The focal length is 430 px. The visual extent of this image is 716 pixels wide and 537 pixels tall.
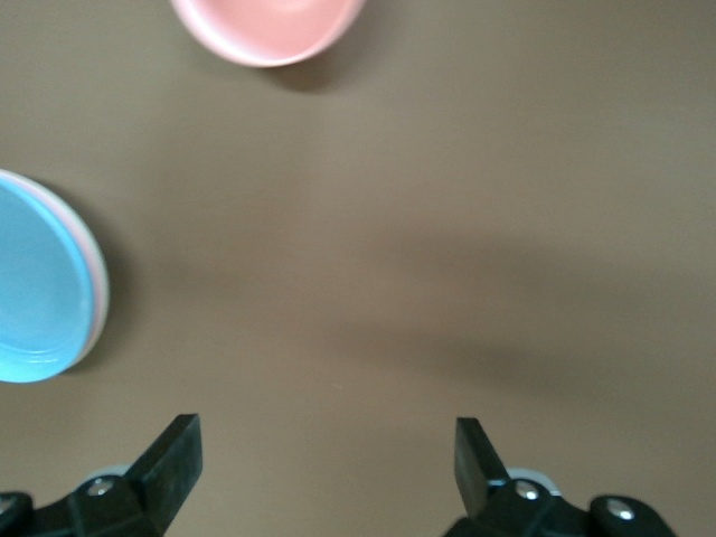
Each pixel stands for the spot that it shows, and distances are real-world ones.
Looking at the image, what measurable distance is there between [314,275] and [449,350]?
0.139m

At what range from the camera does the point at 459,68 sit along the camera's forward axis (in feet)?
1.094

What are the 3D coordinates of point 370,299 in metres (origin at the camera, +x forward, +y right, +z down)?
(0.387, 0.009, 0.026)

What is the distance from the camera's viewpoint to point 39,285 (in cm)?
38.7

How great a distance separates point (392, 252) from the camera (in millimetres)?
375

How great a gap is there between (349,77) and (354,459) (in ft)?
1.160

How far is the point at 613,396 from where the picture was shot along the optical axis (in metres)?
0.387

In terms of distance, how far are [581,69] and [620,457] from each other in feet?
1.128

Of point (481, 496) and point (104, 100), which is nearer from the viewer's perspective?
point (481, 496)

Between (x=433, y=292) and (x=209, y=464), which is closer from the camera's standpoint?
(x=433, y=292)

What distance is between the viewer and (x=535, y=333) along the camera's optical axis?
38.0 centimetres

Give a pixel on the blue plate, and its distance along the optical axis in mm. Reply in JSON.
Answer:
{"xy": [34, 285], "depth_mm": 388}

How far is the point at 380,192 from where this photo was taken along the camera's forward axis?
1.191 ft

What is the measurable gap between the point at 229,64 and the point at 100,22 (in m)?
0.112

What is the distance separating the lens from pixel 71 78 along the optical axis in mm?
362

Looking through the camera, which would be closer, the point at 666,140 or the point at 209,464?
the point at 666,140

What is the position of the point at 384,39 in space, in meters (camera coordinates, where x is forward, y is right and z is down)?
(0.333, 0.018, -0.178)

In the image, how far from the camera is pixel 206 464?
0.450 m
